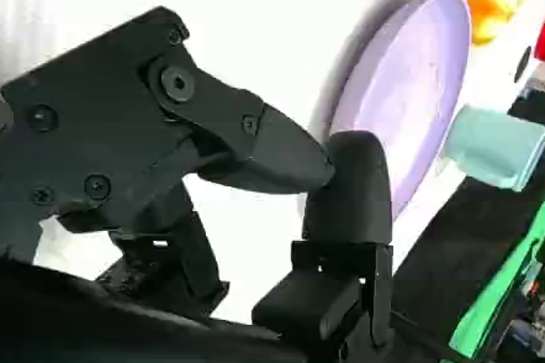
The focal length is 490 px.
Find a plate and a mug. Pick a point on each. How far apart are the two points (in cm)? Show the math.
Plate: pixel (406, 79), depth ≈ 37.6 cm
Mug: pixel (493, 148), depth ≈ 52.6 cm
Difference across the image ≈ 12.5 cm
Depth difference = 52.6 - 37.6 = 15.0 cm
Straight-line distance = √(difference across the image² + depth difference²) = √(12.5² + 15.0²) = 19.5 cm
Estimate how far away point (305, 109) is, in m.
0.28
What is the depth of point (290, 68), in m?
0.25
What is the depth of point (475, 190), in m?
1.05
